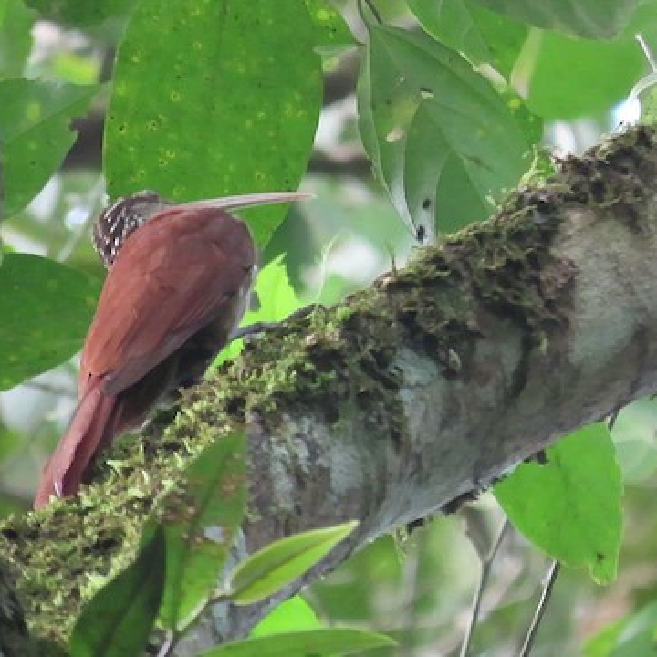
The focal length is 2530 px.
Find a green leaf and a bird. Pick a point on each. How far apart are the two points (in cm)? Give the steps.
Green leaf: at (437, 125), depth ≈ 118.7 cm
Bird: at (156, 316), depth ≈ 126.9 cm
Difference across the image ≈ 16.0 cm
Depth difference = 126.9 − 118.7 = 8.2 cm
Straight-line distance = √(difference across the image² + depth difference²) = √(16.0² + 8.2²) = 18.0 cm
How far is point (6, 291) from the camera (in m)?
1.191
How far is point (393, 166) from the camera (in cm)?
119.1
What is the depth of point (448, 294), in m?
1.065
